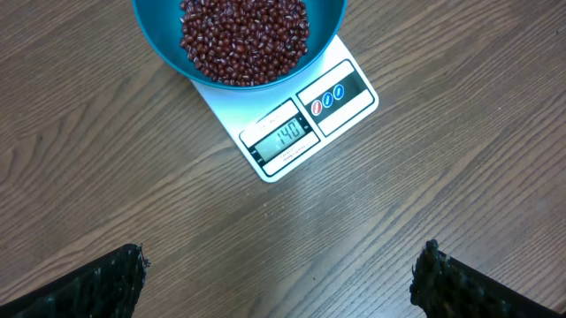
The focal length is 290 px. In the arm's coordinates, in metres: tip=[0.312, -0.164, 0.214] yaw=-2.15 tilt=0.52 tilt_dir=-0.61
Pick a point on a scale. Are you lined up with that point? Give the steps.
Scale: pixel (292, 132)
Going straight down, the gripper lands at: (279, 203)
Gap right in the image ≈ 0.013 m
Gap up in the image ≈ 0.075 m
Image right, in the arm's axes = (cos(yaw), sin(yaw)) = (cos(-2.15), sin(-2.15)) = (-0.547, -0.837)
Image up, in the arm's axes = (-sin(yaw), cos(yaw)) = (0.837, -0.547)
Move = gap right × image right + gap up × image up = 0.013 × (-0.547, -0.837) + 0.075 × (0.837, -0.547) = (0.056, -0.052) m
Goal = tip + move = (0.312, -0.164) + (0.056, -0.052) = (0.368, -0.216) m
Distance to move = √(0.056² + (-0.052)²) = 0.076 m
Lined up (within 0.02 m)? 0.076 ≥ 0.02, so no
